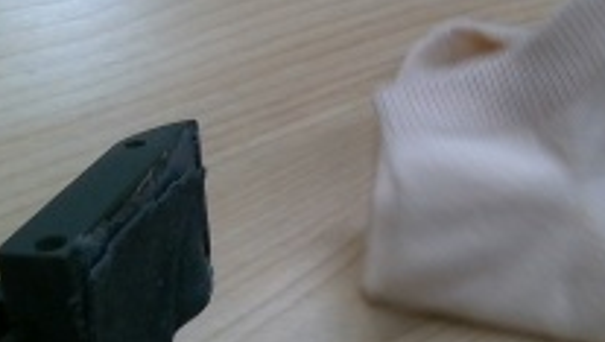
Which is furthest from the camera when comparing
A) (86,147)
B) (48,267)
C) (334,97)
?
(334,97)

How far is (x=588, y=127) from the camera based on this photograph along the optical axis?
0.433 feet

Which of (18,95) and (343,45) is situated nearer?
(18,95)

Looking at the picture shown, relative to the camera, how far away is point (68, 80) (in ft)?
0.58

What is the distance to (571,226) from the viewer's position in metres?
0.13

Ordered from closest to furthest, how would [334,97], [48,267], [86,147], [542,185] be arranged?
[48,267], [542,185], [86,147], [334,97]

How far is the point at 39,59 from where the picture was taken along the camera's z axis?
0.18 m

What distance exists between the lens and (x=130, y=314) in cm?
7.6

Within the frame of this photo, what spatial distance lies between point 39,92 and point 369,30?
10.0 cm

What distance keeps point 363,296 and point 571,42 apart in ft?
0.24

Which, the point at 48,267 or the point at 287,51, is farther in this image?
the point at 287,51

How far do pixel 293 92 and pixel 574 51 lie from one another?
83 mm

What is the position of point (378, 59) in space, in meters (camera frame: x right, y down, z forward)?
(0.025, -0.036, 0.201)

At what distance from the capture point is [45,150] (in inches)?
6.37

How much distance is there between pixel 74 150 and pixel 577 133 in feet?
0.39

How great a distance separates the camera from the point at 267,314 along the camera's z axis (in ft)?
0.46

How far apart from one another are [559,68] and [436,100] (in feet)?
0.09

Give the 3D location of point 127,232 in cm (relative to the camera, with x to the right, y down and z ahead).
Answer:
(-1.9, 0.7, 7.4)

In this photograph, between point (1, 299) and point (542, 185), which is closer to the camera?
point (1, 299)

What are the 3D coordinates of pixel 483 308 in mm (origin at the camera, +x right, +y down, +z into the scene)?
(41, 31, 141)

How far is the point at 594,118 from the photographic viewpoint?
13.1 cm

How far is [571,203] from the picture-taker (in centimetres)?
13.3

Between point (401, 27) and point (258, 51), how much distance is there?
0.170 feet
